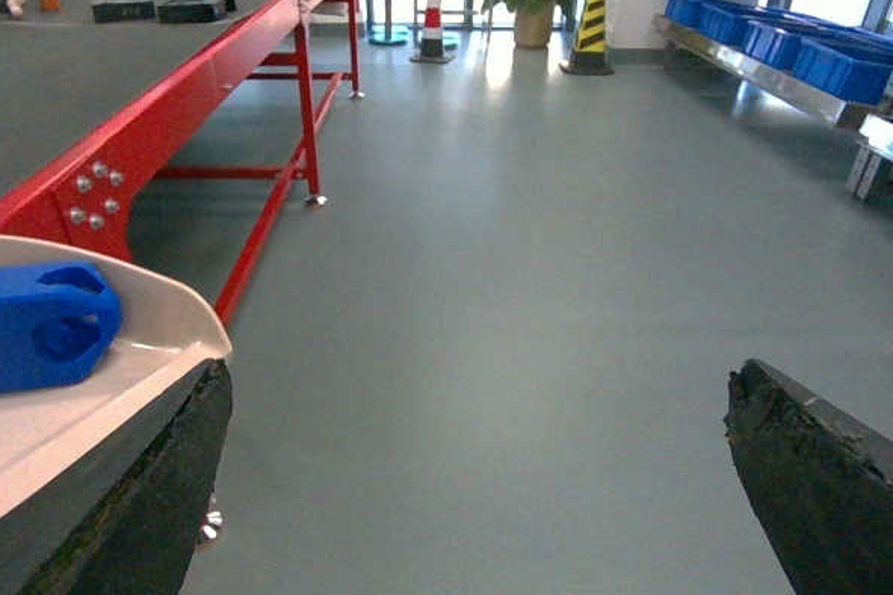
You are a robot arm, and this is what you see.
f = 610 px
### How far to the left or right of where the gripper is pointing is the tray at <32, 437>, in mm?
165 mm to the left

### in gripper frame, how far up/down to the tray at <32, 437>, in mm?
116 mm down

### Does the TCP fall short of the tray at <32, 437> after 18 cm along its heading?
no

